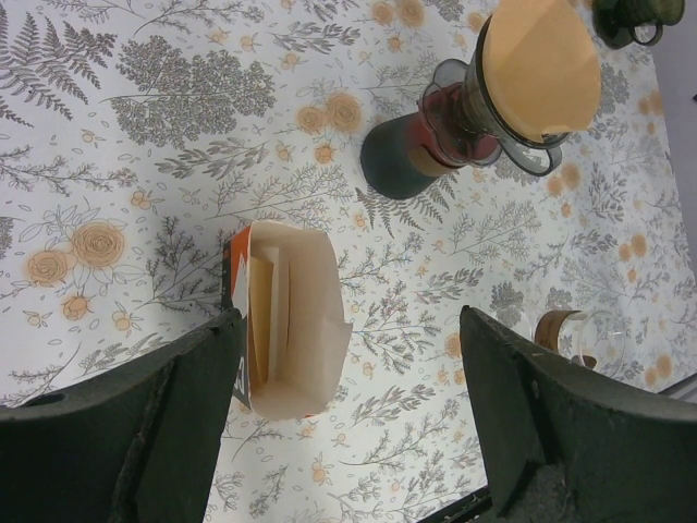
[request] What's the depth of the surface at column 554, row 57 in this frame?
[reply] 29.8 cm
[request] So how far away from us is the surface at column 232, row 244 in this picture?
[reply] 35.7 cm
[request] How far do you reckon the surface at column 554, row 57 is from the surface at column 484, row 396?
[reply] 27.5 cm
